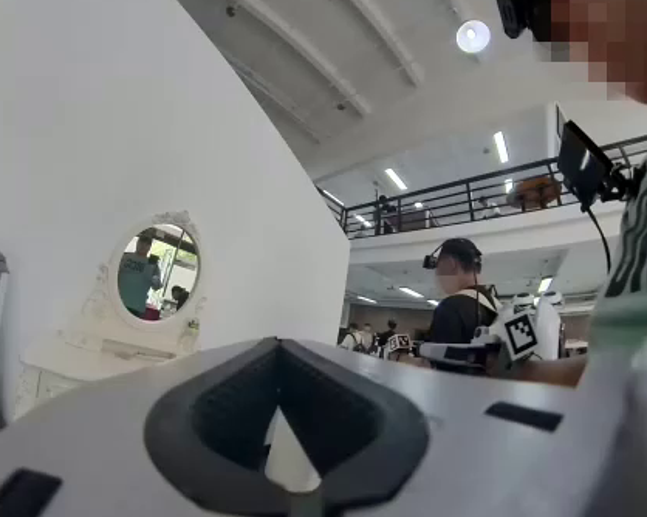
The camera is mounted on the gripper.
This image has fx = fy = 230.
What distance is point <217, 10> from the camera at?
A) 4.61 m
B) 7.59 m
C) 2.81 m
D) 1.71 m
C)
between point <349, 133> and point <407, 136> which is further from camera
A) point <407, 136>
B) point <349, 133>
B)
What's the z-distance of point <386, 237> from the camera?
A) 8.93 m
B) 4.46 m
B)
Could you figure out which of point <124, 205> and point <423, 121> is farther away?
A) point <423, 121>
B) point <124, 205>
A)
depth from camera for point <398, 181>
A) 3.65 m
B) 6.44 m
B)
